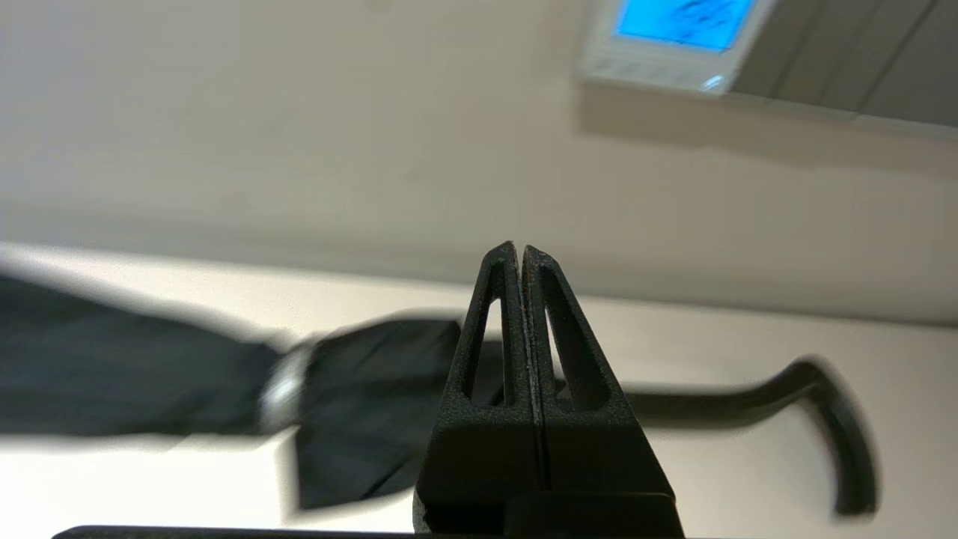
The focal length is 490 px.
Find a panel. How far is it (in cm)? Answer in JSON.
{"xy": [598, 46], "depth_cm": 27.0}
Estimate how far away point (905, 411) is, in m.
0.372
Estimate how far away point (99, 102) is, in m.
0.306
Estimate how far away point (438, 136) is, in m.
0.329
